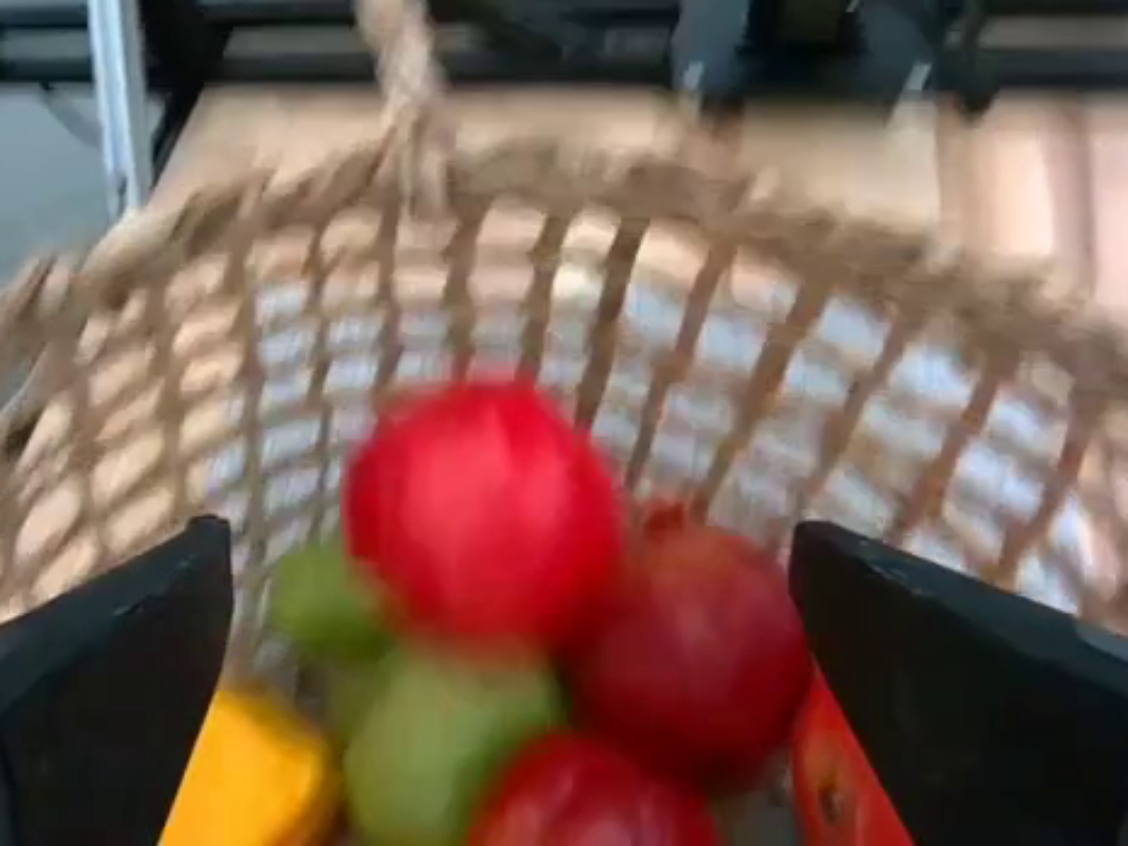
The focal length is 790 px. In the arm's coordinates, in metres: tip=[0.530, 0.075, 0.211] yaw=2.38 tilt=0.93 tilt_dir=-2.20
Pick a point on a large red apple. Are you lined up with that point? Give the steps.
Large red apple: pixel (690, 662)
Spot straight below the gripper: (574, 726)
Offset right in the image ≈ 0.032 m
Offset up in the image ≈ 0.013 m
Image right, in the arm's axes = (cos(yaw), sin(yaw)) = (cos(2.38), sin(2.38)) = (-0.724, 0.690)
Image up, in the arm's axes = (-sin(yaw), cos(yaw)) = (-0.690, -0.724)
Move = offset right × image right + offset up × image up = 0.032 × (-0.724, 0.690) + 0.013 × (-0.690, -0.724) = (-0.032, 0.013) m
Goal = tip + move = (0.530, 0.075) + (-0.032, 0.013) = (0.498, 0.088) m
Distance to move = √((-0.032)² + 0.013²) = 0.035 m
Lined up (within 0.02 m)? 0.035 ≥ 0.02, so no
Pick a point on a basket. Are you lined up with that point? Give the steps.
Basket: pixel (804, 369)
Spot straight below the gripper: (574, 726)
Offset right in the image ≈ 0.074 m
Offset up in the image ≈ 0.088 m
Image right, in the arm's axes = (cos(yaw), sin(yaw)) = (cos(2.38), sin(2.38)) = (-0.724, 0.690)
Image up, in the arm's axes = (-sin(yaw), cos(yaw)) = (-0.690, -0.724)
Move = offset right × image right + offset up × image up = 0.074 × (-0.724, 0.690) + 0.088 × (-0.690, -0.724) = (-0.114, -0.013) m
Goal = tip + move = (0.530, 0.075) + (-0.114, -0.013) = (0.416, 0.062) m
Distance to move = √((-0.114)² + (-0.013)²) = 0.115 m
Lined up (within 0.02 m)? 0.115 ≥ 0.02, so no
